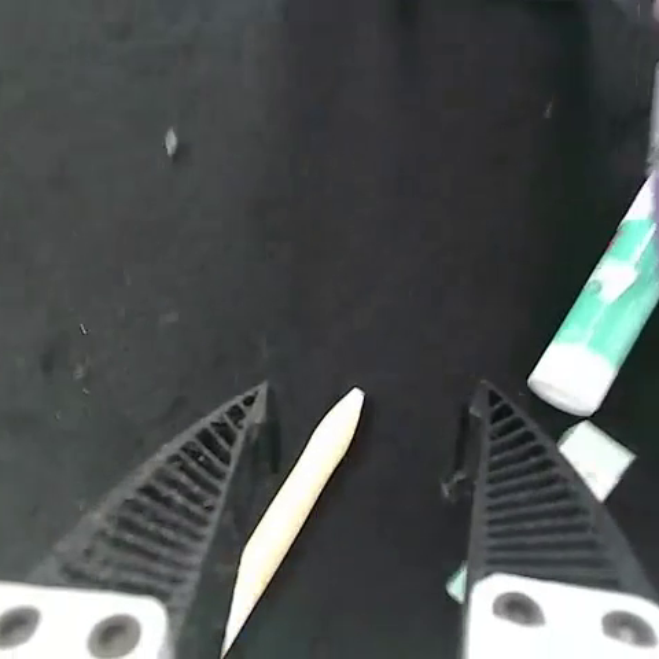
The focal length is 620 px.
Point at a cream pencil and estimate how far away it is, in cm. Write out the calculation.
Location: (293, 510)
Edges: (266, 508), (300, 529)
Size in the image = sqrt((300 - 266)**2 + (529 - 508)**2) = 40 px
Actual size ~ 1.2 cm
Depth = focal length * actual size / size in the image = 620 * 1.2 / 40 = 18.6 cm
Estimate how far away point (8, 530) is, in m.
0.208
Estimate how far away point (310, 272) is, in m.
0.216
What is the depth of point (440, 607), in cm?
18.0
